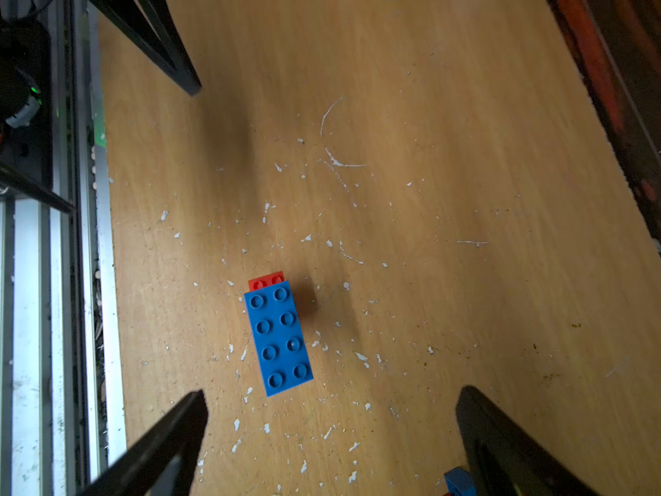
How far from the camera would you say pixel x=353, y=311 is?
1: 12.3 in 2: 32.4 in 3: 19.9 in 4: 7.6 in
1
Quick one: depth of pixel x=590, y=251?
1: 32.7 in 2: 22.3 in 3: 10.4 in 4: 15.2 in
4
From pixel x=149, y=105, how far is pixel x=15, y=374?
1: 11.2 in 2: 17.4 in 3: 7.2 in 4: 27.0 in
1
Identify the one closer to the camera: pixel x=15, y=374 or pixel x=521, y=25.
1: pixel x=521, y=25 2: pixel x=15, y=374
2
